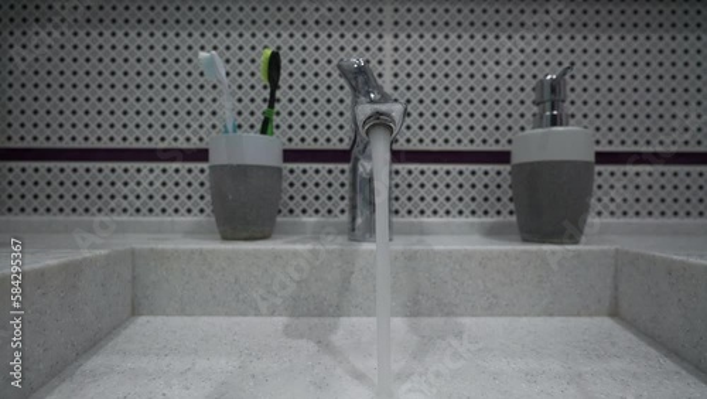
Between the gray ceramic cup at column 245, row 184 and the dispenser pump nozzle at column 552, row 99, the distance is 329mm.
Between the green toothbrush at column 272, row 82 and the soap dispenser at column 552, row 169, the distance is 301mm.
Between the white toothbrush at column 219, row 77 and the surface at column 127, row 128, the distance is 187mm.
